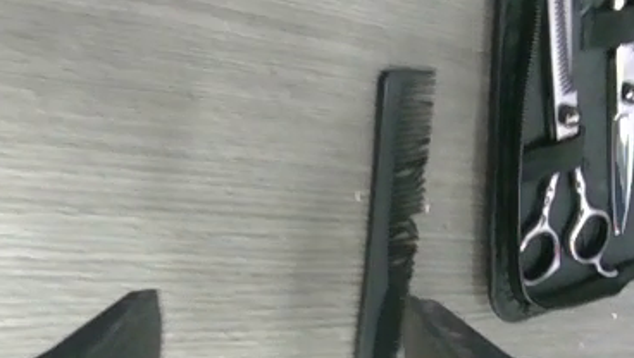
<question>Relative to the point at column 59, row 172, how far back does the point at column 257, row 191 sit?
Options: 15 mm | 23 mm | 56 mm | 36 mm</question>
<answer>36 mm</answer>
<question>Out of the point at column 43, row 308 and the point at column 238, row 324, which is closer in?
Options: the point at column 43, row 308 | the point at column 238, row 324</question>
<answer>the point at column 43, row 308</answer>
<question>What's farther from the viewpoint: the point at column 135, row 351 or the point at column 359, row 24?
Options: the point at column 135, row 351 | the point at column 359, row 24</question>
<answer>the point at column 359, row 24</answer>
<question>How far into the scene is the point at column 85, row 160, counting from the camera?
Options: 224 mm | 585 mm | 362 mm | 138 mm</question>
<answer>224 mm</answer>
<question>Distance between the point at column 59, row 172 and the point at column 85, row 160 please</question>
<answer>8 mm</answer>
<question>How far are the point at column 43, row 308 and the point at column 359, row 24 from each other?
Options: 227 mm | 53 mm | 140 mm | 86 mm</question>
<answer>140 mm</answer>
